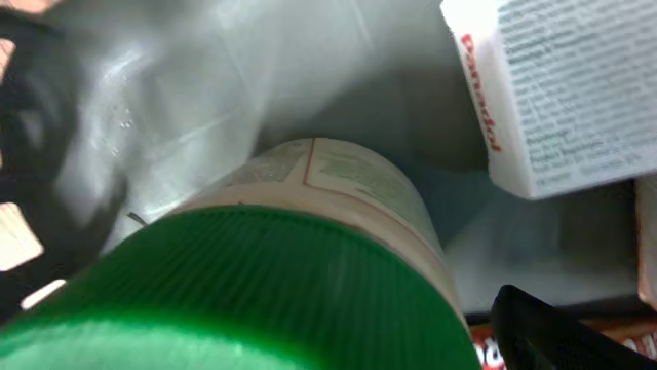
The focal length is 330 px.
### Move the end effector until it points at the white box at (x=559, y=54) — how far in each direction, sideways and vertical? Tell me briefly.
4.8 centimeters right and 6.6 centimeters up in the tool frame.

### Estimate depth: the white box at (x=559, y=54). Tell me briefly.
Approximately 6.7 centimeters.

